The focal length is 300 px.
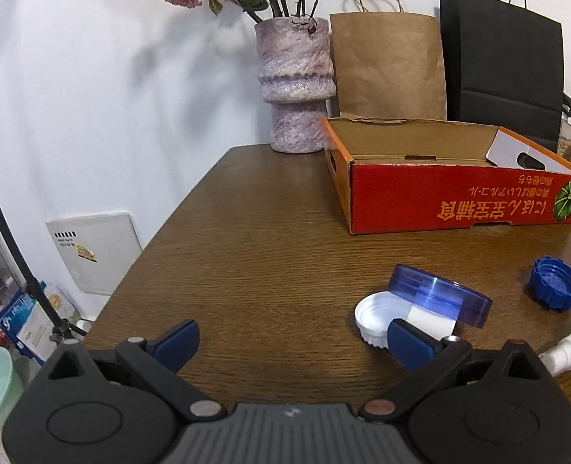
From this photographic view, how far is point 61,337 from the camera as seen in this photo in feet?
1.731

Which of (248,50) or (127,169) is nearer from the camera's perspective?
(248,50)

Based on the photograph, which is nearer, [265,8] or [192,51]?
[265,8]

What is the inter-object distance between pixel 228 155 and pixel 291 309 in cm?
41.1

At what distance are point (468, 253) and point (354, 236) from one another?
4.33 inches

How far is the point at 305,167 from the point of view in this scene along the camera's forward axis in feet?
1.449

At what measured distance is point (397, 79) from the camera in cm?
45.1

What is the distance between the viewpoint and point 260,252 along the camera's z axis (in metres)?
0.265

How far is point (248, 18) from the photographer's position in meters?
0.480

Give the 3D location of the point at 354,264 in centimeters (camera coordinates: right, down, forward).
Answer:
(5.6, 2.6, 23.8)

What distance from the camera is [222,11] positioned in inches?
18.69

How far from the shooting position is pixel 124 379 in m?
0.080

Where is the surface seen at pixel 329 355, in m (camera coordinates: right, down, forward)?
(0.026, 0.074, 0.166)

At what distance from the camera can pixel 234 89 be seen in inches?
22.21

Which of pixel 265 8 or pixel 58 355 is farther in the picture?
pixel 265 8

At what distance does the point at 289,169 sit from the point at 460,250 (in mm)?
279

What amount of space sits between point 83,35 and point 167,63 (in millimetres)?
284

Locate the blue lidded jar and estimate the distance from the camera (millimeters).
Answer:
[435, 296], 134 millimeters
